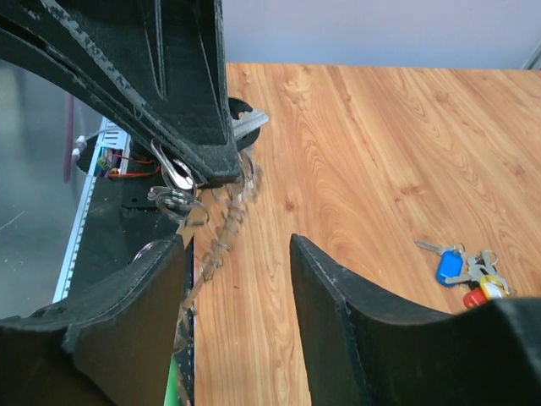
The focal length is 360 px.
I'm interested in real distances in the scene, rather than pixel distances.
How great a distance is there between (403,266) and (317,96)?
1.066 ft

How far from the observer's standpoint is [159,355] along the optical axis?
99 millimetres

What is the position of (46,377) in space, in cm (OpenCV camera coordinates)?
(-3.1, 2.4, 4.8)

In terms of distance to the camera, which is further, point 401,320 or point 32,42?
point 32,42

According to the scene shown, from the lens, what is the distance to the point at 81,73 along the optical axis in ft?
0.38

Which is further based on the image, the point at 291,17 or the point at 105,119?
the point at 291,17

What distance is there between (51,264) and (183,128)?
12.13 inches

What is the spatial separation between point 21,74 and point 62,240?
360 mm

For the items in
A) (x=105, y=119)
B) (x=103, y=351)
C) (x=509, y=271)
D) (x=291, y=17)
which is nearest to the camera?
(x=103, y=351)

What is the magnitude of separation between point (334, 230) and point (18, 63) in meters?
0.36

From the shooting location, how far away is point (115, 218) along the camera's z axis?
0.39 metres

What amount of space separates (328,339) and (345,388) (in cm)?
1.4

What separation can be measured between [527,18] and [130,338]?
3.007 feet

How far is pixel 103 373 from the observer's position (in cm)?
6.0

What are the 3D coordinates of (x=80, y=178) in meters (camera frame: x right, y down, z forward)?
(-0.232, -0.029, 0.425)

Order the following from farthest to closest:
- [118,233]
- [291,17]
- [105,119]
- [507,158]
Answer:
[291,17] → [507,158] → [105,119] → [118,233]

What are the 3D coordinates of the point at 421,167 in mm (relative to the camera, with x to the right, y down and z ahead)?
(209, -49, 522)

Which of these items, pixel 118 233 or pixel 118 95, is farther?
pixel 118 233

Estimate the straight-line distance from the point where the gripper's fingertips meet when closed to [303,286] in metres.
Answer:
0.04

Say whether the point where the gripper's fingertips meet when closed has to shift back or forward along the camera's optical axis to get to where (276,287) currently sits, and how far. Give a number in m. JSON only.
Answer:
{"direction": "forward", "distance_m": 0.221}

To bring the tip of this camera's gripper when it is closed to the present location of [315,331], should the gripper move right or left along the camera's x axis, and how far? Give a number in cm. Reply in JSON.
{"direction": "right", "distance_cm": 3.1}

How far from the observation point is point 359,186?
18.99 inches

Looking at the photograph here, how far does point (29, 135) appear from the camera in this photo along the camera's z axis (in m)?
0.46

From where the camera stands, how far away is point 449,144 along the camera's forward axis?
22.29 inches

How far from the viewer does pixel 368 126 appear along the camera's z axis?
57.3 cm

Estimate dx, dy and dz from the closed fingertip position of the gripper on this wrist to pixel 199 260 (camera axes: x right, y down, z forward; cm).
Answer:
(-5.6, 4.3, 22.1)

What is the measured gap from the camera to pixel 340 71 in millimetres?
676
